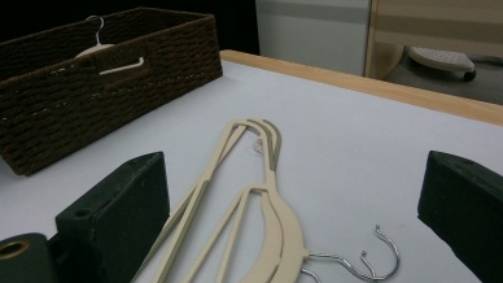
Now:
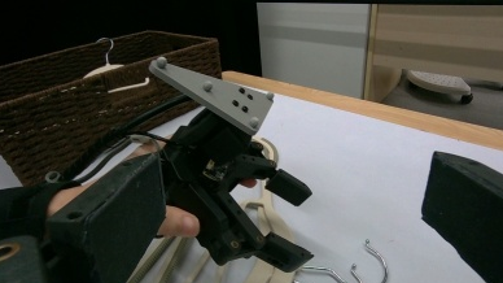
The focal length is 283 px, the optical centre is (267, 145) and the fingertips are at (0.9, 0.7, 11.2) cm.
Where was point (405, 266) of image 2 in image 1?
[416, 252]
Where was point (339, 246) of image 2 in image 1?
[348, 232]
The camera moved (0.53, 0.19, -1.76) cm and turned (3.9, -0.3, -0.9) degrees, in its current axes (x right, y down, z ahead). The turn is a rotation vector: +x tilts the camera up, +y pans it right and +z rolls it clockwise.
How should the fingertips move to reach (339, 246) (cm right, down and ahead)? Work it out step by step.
In image 1: (348, 232)
Lens distortion: small
Corrected for the turn = (348, 232) rotated by (-3.9, 0.3, 0.9) degrees = (350, 255)
Parallax in x = 350 - 339 = 11 px
Pixels from centre = 350 - 267 = 83 px
Depth = (focal length × move right - pixels from centre × move ahead) / parallax = (283 × 0.53 - 83 × (-1.76)) / 11 = (149.99 - (-146.08)) / 11 = 296.07 / 11 = 26.9 cm
Right of the camera = (x - centre x) × depth / focal length = (339 - 267) × 26.9 / 283 = 6.8 cm
Down from the camera = (y - centre y) × depth / focal length = (246 - 145) × 26.9 / 283 = 9.6 cm
Offset = (right, down, depth) - fingertips = (6.8, 9.6, 26.9) - (0.9, 0.7, 11.2) = (5.9, 8.9, 15.7) cm
Is that point where the fingertips would close? no
